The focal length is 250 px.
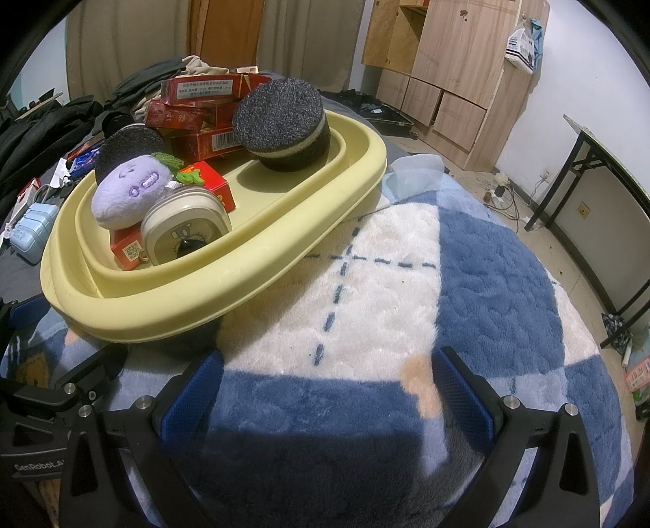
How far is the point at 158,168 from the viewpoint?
0.119 m

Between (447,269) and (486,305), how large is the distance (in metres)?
0.033

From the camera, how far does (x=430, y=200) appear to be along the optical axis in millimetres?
179

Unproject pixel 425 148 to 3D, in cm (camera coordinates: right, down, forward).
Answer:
(69.8, -92.3, 150.2)

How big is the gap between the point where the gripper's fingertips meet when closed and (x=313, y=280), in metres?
0.037

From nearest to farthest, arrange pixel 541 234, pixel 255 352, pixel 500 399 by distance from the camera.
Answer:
pixel 500 399, pixel 255 352, pixel 541 234

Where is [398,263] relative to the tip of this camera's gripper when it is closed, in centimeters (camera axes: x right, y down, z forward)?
(4.0, -4.6, 1.2)

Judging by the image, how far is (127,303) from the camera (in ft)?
0.249

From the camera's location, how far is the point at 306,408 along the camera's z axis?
94 mm

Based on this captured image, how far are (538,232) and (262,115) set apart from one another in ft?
5.489

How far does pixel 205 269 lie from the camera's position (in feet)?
0.298

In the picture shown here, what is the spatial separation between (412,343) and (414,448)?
5.0cm

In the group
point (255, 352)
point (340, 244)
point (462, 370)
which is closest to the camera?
point (462, 370)

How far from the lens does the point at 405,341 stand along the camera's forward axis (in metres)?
0.115

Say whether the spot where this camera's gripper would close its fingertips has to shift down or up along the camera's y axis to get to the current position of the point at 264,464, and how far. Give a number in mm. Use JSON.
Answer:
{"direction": "down", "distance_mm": 37}

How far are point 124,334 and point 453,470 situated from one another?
0.149 metres

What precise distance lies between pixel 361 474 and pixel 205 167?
0.652 feet

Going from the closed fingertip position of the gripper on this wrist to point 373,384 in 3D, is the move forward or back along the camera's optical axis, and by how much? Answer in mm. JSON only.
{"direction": "back", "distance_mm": 27}

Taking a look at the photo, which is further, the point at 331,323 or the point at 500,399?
the point at 331,323

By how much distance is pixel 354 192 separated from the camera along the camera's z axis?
0.426ft

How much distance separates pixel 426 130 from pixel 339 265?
1876 mm

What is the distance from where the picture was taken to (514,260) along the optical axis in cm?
14.7

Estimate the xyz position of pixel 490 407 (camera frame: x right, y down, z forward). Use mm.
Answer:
(53, 42, 61)

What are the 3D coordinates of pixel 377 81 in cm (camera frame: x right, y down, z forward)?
(44.7, -172.6, 167.3)

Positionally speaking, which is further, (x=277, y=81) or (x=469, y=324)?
(x=277, y=81)

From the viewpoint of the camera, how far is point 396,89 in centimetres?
154.8

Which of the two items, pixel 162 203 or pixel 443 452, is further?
pixel 162 203
